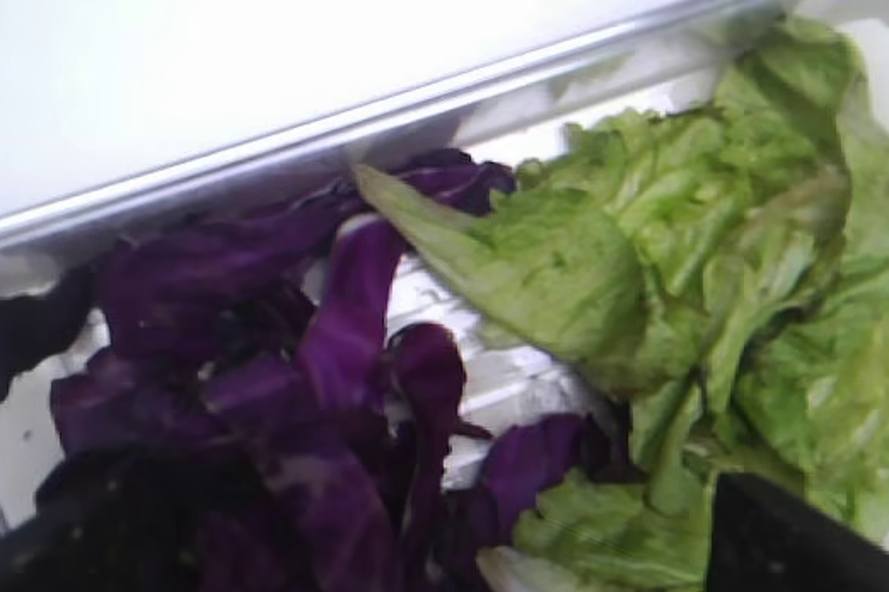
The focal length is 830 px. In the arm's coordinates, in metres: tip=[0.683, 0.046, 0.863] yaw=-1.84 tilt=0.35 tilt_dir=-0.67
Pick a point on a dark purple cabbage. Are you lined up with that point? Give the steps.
Dark purple cabbage: at (297, 534)
Spot straight below the gripper: (387, 472)
Offset right in the image ≈ -0.017 m
Offset up in the image ≈ -0.009 m
Image right, in the arm's axes = (cos(yaw), sin(yaw)) = (cos(-1.84), sin(-1.84)) = (-0.266, -0.964)
Image up, in the arm's axes = (-sin(yaw), cos(yaw)) = (0.964, -0.266)
Move = offset right × image right + offset up × image up = -0.017 × (-0.266, -0.964) + (-0.009) × (0.964, -0.266) = (-0.004, 0.019) m
Target = tip + move = (0.683, 0.046) + (-0.004, 0.019) = (0.679, 0.065) m
Length of the move = √((-0.004)² + 0.019²) = 0.019 m
Lined up (within 0.02 m)? 0.019 < 0.02, so yes
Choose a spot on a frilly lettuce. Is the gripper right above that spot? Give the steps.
Frilly lettuce: at (726, 330)
Spot straight below the gripper: (387, 472)
Offset right in the image ≈ 0.065 m
Offset up in the image ≈ 0.027 m
Image right, in the arm's axes = (cos(yaw), sin(yaw)) = (cos(-1.84), sin(-1.84)) = (-0.266, -0.964)
Image up, in the arm's axes = (-sin(yaw), cos(yaw)) = (0.964, -0.266)
Move = offset right × image right + offset up × image up = 0.065 × (-0.266, -0.964) + 0.027 × (0.964, -0.266) = (0.009, -0.070) m
Target = tip + move = (0.683, 0.046) + (0.009, -0.070) = (0.692, -0.024) m
Length of the move = √(0.009² + (-0.070)²) = 0.071 m
Lined up (within 0.02 m)? 0.071 ≥ 0.02, so no
